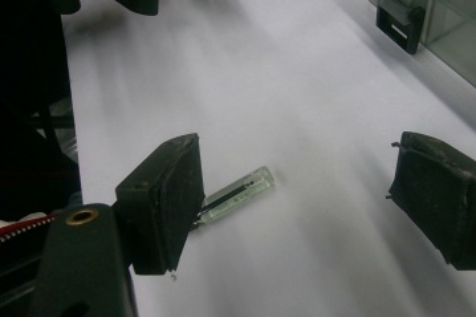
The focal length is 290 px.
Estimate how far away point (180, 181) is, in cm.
8.0
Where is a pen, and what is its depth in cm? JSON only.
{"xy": [238, 192], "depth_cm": 13.5}
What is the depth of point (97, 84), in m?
0.22
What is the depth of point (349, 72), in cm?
14.9
